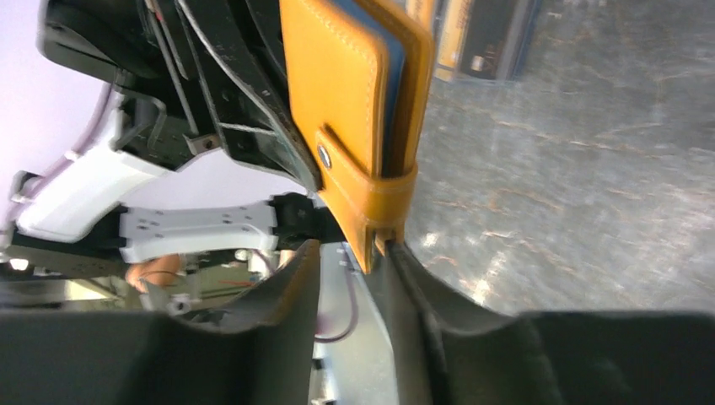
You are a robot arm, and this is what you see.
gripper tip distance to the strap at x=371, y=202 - 0.032 metres
